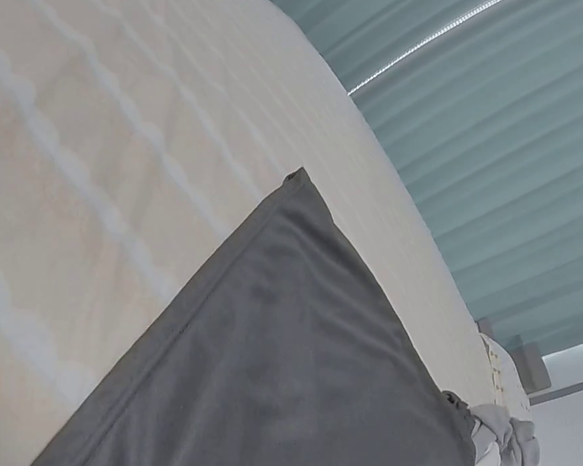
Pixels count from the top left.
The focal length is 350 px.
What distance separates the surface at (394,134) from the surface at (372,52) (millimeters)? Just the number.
372

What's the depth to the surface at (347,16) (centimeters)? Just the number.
147.5

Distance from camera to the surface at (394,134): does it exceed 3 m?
no

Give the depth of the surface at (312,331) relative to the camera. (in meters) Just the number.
0.259

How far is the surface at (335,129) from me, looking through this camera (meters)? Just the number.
0.745

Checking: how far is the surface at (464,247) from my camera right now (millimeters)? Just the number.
1665

